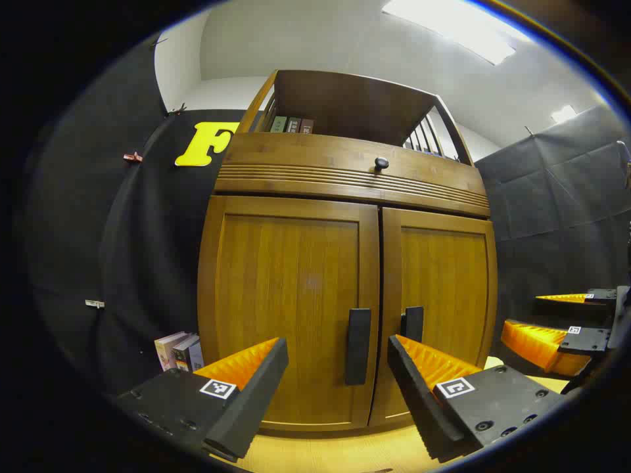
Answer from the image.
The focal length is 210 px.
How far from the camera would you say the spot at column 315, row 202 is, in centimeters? It's about 32.5 cm away.
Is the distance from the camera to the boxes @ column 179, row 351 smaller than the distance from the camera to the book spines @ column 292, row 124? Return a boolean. True
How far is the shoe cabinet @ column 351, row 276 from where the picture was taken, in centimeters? The depth is 30.6 cm.
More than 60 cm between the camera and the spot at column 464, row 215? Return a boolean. False
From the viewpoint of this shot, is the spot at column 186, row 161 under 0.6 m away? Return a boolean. False
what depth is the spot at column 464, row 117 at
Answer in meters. Somewhere near 1.497 m.
